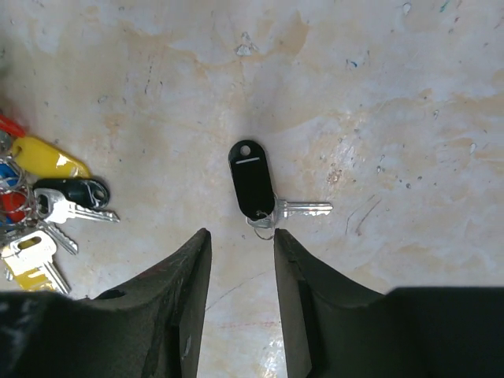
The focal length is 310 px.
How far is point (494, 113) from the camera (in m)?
0.166
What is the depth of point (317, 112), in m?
0.172
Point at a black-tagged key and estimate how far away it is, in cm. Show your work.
Location: (247, 157)
Edge pixels: (243, 140), (260, 218)
Size in pixels = sqrt((260 - 243)^2 + (218 - 140)^2) = 80 px
True size ≈ 4.8 cm
Depth = focal length * true size / size in pixels = 310 * 4.8 / 80 = 18.6 cm
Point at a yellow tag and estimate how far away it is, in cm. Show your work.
Location: (35, 157)
Edge pixels: (12, 144), (74, 177)
Size in pixels = sqrt((74 - 12)^2 + (177 - 144)^2) = 70 px
True size ≈ 4.1 cm
Depth = focal length * true size / size in pixels = 310 * 4.1 / 70 = 18.2 cm
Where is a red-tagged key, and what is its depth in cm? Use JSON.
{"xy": [9, 126], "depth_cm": 18.0}
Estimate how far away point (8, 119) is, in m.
0.183
